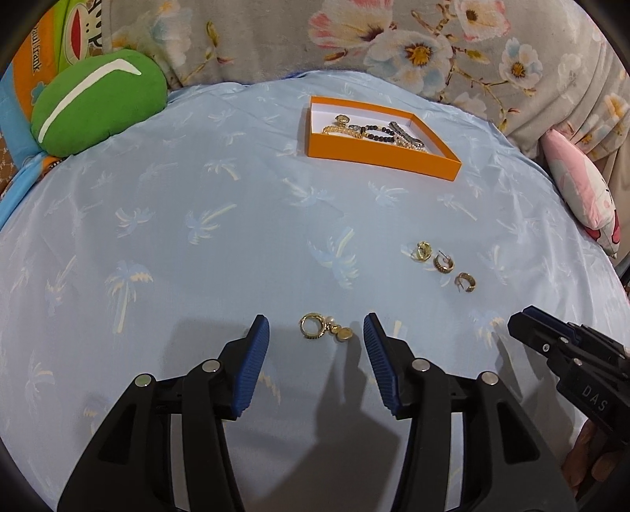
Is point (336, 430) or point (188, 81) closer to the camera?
point (336, 430)

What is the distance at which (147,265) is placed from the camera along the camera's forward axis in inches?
5.63

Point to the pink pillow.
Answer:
(579, 189)

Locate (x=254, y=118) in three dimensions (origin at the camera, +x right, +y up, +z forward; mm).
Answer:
(-95, 216, 331)

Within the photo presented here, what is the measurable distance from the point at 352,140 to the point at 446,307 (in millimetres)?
203

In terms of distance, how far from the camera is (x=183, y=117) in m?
0.333

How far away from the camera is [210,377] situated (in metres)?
0.069

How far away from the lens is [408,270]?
0.557 ft

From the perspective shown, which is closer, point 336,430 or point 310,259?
point 336,430

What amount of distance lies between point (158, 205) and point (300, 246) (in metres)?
0.139

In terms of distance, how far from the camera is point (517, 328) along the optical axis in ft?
0.394

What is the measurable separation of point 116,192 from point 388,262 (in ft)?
0.928

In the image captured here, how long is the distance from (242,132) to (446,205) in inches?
11.13

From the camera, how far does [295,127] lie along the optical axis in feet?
1.067

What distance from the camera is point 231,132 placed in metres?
0.298

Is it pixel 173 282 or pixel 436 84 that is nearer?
pixel 173 282

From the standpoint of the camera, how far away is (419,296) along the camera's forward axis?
155 millimetres

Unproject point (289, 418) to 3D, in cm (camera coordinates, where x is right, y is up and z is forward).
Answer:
(-1.3, -7.9, 9.8)
